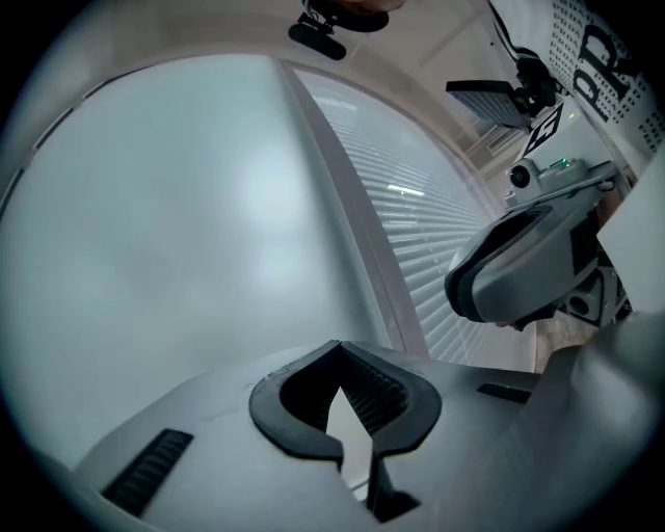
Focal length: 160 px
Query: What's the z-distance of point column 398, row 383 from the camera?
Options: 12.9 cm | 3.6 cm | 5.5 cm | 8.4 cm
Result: 5.5 cm
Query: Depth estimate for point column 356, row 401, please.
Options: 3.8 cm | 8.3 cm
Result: 8.3 cm
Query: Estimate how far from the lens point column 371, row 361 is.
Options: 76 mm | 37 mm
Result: 76 mm
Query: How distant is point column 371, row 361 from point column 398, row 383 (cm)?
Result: 2.2 cm.
